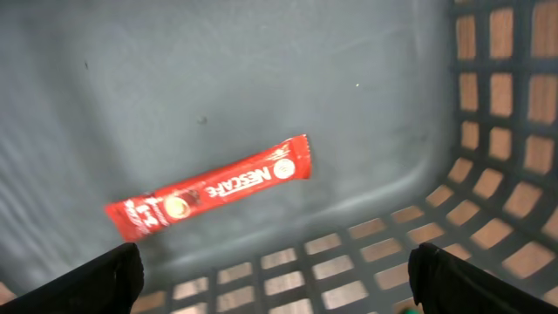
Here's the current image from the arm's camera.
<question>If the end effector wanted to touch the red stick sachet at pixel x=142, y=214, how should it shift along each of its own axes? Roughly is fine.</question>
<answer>The TCP reaches the red stick sachet at pixel x=142, y=214 after a tool-frame translation of 0.10 m left, 0.06 m down and 0.10 m forward.</answer>
